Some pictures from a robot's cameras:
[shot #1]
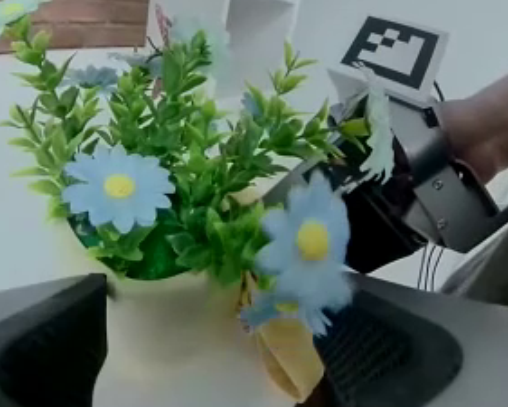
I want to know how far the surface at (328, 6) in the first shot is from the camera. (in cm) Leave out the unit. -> 64.0
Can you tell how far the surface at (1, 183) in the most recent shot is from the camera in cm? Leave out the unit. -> 21.6
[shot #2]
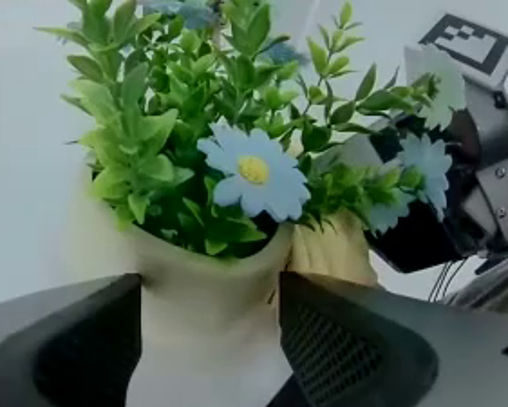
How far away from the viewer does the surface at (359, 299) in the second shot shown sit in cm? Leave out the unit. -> 7.6
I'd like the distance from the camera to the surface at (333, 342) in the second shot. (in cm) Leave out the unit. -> 7.7
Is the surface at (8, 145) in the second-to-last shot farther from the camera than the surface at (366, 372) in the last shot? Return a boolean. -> true
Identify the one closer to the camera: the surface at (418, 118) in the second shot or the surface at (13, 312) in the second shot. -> surface at (13, 312) in the second shot
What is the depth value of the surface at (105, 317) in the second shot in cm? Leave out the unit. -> 7.0
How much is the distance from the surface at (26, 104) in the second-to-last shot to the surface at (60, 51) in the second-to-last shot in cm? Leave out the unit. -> 12.5
